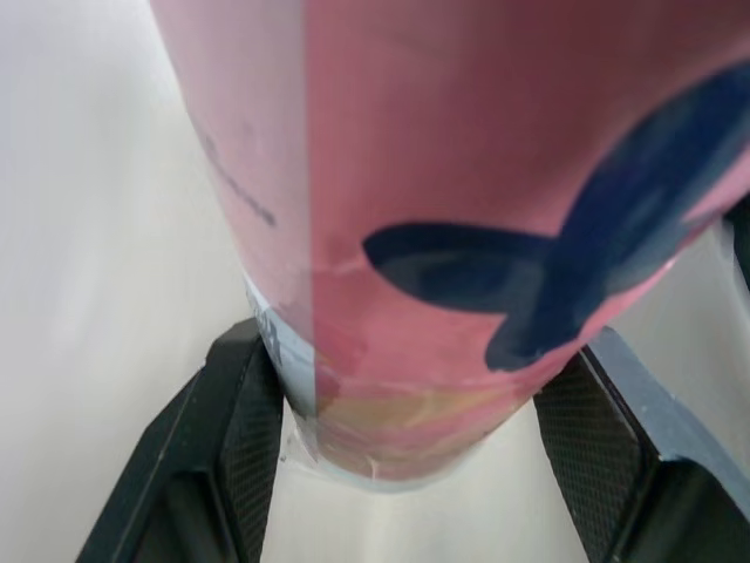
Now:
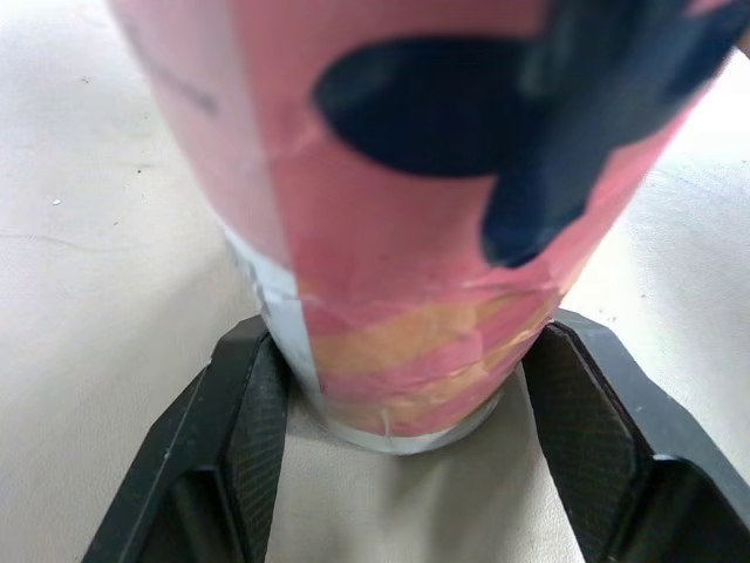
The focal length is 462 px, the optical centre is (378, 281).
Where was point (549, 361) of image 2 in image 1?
on the gripper
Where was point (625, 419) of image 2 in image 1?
on the gripper
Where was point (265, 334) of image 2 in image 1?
on the gripper
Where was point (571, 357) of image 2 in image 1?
on the gripper
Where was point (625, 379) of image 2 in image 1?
on the gripper
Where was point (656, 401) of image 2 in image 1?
on the gripper
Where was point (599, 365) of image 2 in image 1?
on the gripper
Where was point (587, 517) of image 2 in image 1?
on the gripper
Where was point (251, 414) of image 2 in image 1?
on the gripper
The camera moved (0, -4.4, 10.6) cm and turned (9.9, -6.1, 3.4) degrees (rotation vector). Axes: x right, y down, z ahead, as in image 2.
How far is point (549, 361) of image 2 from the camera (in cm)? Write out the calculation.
Same point in image 1: it moves with the camera, so can't triangulate
Depth: about 8.3 cm
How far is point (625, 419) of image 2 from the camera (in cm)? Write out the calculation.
Same point in image 1: it moves with the camera, so can't triangulate
Depth: about 6.0 cm
